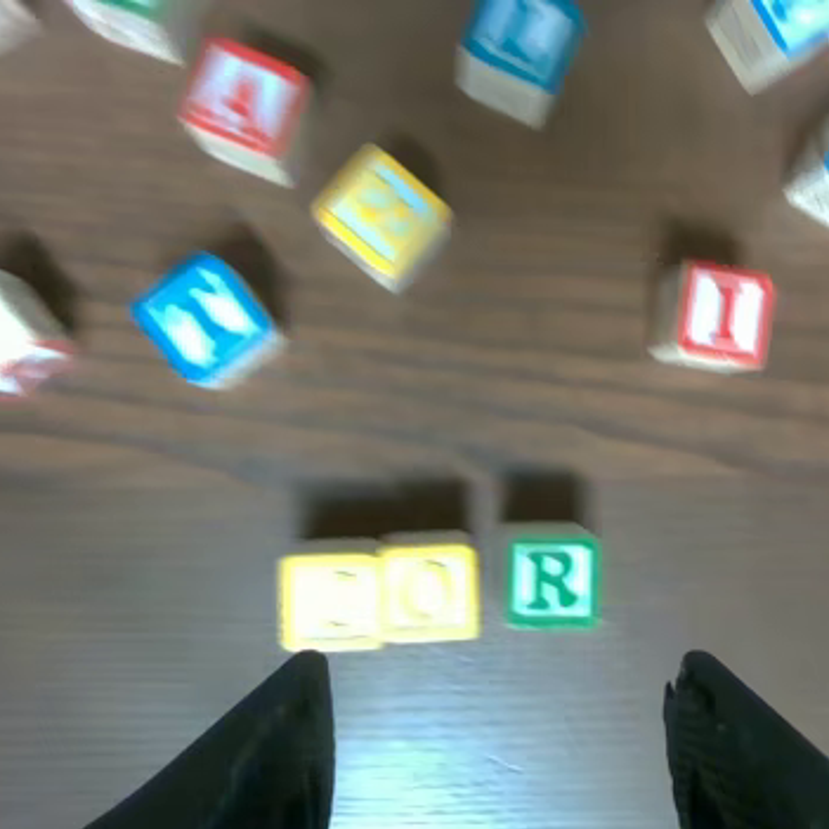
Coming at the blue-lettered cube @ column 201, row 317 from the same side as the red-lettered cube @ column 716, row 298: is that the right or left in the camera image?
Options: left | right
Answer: right
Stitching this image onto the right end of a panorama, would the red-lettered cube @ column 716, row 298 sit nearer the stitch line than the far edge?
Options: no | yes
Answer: no
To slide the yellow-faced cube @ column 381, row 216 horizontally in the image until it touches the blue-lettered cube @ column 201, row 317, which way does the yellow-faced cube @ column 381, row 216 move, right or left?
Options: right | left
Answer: left
